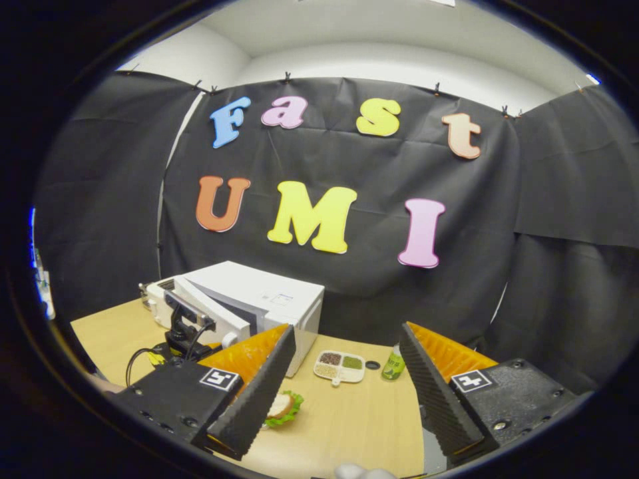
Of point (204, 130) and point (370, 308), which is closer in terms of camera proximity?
point (370, 308)

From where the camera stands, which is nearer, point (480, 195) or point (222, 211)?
point (480, 195)

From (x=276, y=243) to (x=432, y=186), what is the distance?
0.73 metres

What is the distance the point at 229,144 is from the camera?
96.5 cm

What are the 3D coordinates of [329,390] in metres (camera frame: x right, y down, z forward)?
(0.013, 0.488, 0.468)

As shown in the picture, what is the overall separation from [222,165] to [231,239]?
44.5 cm

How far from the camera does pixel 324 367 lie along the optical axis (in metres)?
0.57

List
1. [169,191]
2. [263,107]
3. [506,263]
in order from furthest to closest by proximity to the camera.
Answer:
[169,191], [263,107], [506,263]

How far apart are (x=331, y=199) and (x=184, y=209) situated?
84.2cm

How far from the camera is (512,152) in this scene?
621 mm

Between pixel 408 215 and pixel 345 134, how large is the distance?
498mm

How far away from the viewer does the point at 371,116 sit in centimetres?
81.4

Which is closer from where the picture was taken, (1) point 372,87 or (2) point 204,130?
(1) point 372,87

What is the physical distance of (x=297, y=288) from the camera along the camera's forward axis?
0.72 metres

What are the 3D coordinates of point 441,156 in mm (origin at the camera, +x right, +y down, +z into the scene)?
(511, -416, 743)

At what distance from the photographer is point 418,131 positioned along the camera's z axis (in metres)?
0.77

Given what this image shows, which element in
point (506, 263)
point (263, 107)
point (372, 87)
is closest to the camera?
point (506, 263)

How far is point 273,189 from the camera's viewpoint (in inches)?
36.96

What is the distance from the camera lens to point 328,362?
0.60 m

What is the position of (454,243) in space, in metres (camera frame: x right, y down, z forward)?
(0.551, 0.018, 0.753)

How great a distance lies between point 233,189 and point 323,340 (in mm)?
875

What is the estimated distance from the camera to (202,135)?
3.271 ft

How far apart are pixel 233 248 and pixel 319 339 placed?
613 millimetres
